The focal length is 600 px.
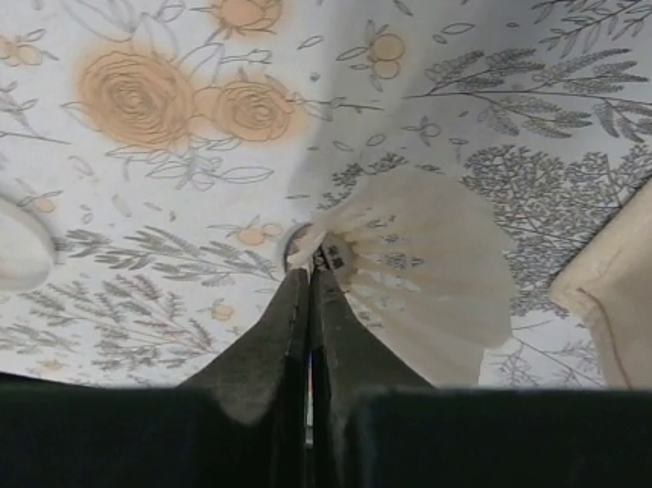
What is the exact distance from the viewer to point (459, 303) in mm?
177

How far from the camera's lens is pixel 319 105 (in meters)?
0.203

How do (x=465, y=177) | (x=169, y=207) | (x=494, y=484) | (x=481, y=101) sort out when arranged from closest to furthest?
(x=494, y=484) < (x=481, y=101) < (x=465, y=177) < (x=169, y=207)

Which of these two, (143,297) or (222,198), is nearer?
(222,198)

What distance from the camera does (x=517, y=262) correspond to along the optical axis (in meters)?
0.261

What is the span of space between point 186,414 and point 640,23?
0.189 m

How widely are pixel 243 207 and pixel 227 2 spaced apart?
0.090m

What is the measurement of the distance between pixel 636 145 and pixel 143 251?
205 mm

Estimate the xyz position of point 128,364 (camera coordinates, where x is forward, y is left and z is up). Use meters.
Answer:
(0.351, 0.116, -0.070)

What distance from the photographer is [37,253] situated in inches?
10.68

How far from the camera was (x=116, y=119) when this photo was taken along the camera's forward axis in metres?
0.212

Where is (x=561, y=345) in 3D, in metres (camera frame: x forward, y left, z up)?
(0.310, -0.120, -0.052)

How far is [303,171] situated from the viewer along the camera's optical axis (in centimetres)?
22.7

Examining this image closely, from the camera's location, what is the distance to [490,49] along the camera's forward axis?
0.601 feet

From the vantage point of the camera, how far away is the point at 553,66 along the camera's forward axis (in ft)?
0.613

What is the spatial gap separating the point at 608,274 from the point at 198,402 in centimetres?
25.2

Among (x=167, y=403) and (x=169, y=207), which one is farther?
(x=169, y=207)

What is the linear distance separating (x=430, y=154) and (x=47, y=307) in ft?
0.709

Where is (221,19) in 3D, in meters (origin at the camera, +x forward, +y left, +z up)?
(0.180, 0.033, 0.070)

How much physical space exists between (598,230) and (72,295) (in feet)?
0.812

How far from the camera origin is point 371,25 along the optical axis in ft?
0.588

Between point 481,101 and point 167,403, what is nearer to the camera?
point 167,403

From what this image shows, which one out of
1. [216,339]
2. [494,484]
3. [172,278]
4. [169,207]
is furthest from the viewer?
[216,339]
